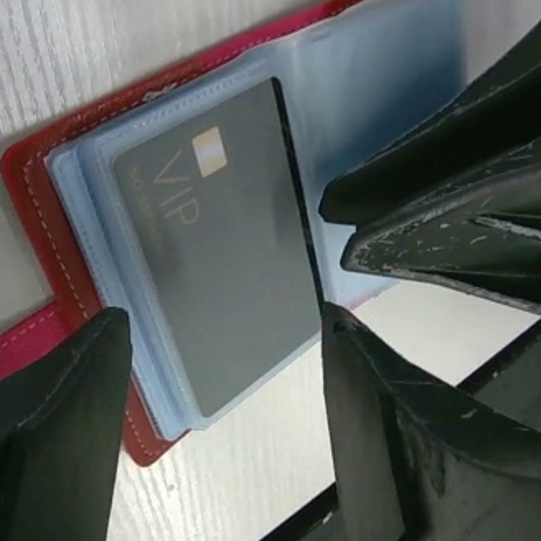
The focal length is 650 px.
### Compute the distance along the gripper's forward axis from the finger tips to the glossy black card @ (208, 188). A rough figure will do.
0.04 metres.

